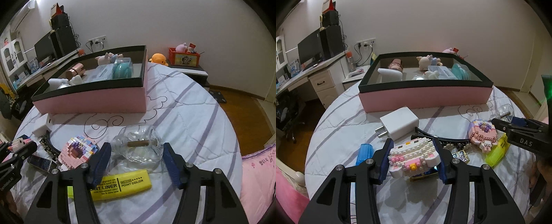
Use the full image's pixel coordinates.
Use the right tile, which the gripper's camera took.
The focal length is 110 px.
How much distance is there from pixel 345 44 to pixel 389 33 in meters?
0.573

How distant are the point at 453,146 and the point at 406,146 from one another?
0.076 metres

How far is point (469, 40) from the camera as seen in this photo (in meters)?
1.056

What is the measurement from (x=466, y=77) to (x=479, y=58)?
5.187 ft

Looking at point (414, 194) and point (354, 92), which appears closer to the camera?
point (414, 194)

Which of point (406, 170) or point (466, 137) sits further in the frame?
point (466, 137)

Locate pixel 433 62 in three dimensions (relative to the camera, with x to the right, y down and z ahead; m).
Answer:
(0.072, -0.166, 0.313)

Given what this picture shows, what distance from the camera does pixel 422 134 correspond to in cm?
15.2

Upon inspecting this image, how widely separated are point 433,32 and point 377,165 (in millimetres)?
1410

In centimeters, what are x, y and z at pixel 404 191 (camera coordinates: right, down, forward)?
(-0.8, 9.1, 10.0)

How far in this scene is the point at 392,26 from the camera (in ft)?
2.950

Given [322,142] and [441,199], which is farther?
[322,142]

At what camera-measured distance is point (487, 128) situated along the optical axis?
137 millimetres

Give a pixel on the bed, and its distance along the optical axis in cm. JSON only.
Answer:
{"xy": [341, 138], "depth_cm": 15.0}

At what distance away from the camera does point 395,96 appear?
0.592 feet

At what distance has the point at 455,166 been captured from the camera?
0.224 feet

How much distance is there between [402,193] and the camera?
0.098 metres

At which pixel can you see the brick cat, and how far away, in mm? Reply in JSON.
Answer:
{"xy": [413, 157], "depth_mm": 82}

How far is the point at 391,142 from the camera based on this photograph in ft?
0.354
